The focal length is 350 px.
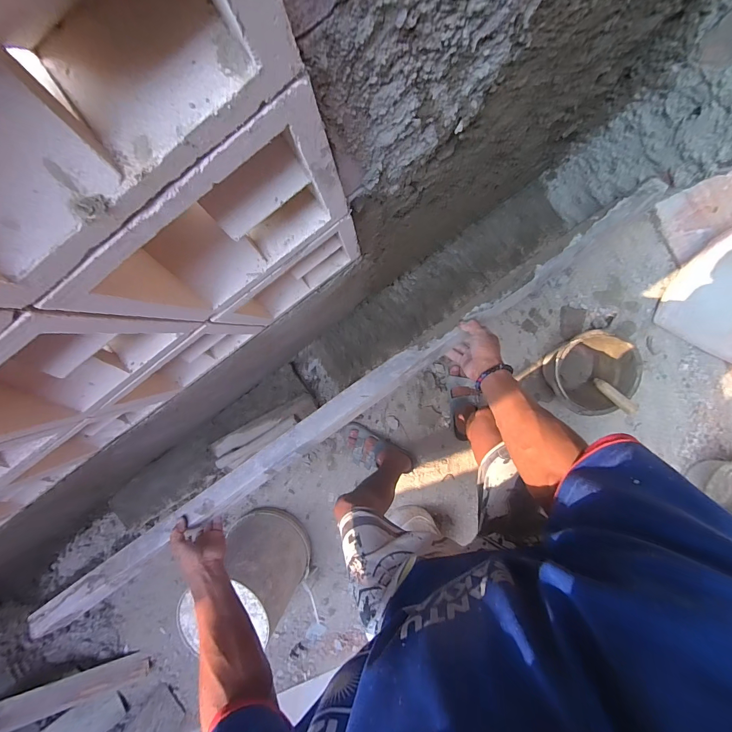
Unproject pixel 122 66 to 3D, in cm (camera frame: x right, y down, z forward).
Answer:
(-11.4, -13.9, 16.1)

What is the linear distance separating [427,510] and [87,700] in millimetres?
1436

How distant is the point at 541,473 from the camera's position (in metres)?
0.422

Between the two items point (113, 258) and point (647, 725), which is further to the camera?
point (113, 258)

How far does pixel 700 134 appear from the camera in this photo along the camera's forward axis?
60.4 centimetres

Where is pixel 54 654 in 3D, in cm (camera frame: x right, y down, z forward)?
(-119.1, 110.5, 124.6)

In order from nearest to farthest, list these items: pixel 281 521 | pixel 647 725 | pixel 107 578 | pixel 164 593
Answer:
pixel 647 725 → pixel 107 578 → pixel 281 521 → pixel 164 593

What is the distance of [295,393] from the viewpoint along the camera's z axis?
1.172 meters

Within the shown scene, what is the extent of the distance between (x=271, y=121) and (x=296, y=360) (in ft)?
3.337

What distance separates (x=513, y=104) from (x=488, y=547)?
1.989 ft

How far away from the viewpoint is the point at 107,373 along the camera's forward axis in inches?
14.61

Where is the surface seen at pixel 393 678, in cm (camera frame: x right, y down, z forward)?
(1.9, 22.7, 24.5)

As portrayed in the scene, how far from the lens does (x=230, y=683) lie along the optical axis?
1.324 ft

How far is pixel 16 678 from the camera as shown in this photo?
115.8 centimetres

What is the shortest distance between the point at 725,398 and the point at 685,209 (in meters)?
0.610

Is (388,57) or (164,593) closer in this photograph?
(388,57)

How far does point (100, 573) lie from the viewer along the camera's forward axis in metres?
0.594

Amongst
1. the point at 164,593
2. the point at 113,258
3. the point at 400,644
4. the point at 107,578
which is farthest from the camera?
the point at 164,593

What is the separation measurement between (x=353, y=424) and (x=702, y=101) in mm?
1023

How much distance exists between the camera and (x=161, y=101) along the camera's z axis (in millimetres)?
161

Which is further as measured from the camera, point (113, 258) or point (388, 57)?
point (388, 57)

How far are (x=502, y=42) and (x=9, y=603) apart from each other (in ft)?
6.612

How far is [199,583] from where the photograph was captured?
52.0 centimetres
